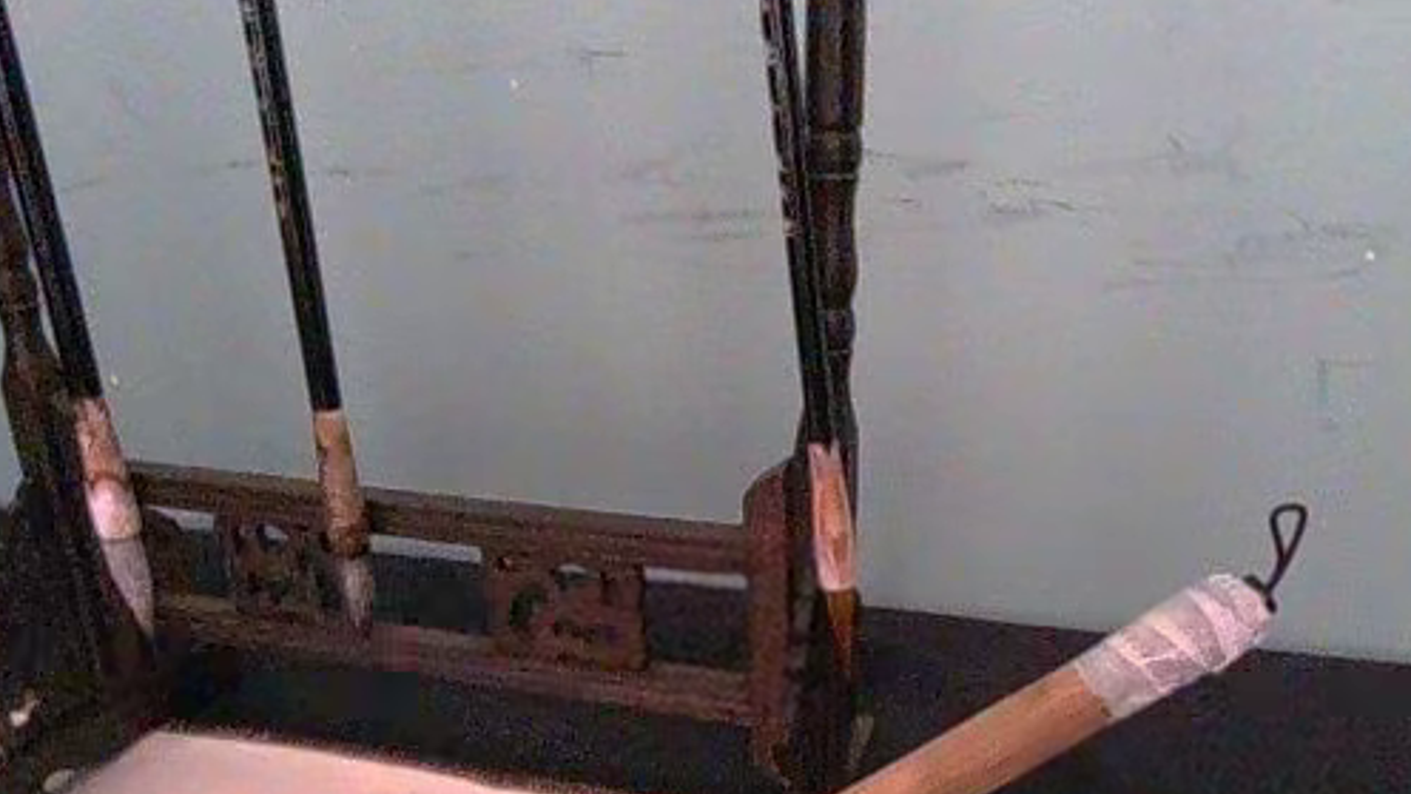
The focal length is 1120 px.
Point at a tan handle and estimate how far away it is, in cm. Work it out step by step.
Pixel: (1216, 618)
Endpoints: (970, 718), (1005, 783)
Size in the image = sqrt((1005 - 970)^2 + (783 - 718)^2) = 74 px
Physical size: about 1.3 cm
Depth = focal length * physical size / size in the image = 1120 * 1.3 / 74 = 19.7 cm
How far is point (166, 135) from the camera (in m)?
0.477
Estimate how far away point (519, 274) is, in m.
0.462
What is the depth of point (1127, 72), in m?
0.377
